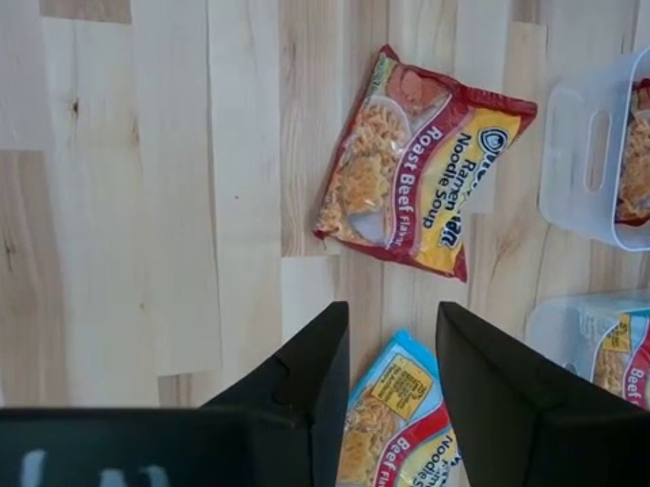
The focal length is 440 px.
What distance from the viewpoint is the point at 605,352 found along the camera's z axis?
366mm

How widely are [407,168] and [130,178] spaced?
0.573ft

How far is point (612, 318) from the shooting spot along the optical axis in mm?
348

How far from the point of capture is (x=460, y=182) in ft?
0.93

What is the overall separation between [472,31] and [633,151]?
0.17 metres

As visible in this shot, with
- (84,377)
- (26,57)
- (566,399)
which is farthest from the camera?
(84,377)

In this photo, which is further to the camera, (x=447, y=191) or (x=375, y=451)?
(x=375, y=451)

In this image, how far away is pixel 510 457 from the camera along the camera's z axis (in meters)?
0.06

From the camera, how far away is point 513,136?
11.20 inches

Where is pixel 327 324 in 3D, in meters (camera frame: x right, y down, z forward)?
(0.001, 0.016, 0.088)

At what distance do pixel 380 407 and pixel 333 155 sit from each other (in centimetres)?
19.5

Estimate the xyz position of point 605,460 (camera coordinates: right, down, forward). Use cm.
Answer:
(2.9, 2.2, 4.3)

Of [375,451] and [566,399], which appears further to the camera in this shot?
[375,451]

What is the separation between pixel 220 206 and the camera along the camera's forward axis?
0.973 ft

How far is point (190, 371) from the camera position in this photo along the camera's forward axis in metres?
0.31

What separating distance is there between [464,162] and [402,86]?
0.217ft

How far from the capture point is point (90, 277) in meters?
0.28

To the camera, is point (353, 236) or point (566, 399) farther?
point (353, 236)

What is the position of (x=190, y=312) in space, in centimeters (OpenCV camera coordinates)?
(-9.1, 4.7, 30.3)

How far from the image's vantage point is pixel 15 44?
0.25 m

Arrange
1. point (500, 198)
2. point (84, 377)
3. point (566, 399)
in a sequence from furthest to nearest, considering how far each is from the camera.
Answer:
point (500, 198) → point (84, 377) → point (566, 399)

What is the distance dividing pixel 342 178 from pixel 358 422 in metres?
0.19

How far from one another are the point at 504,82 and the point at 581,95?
60 mm
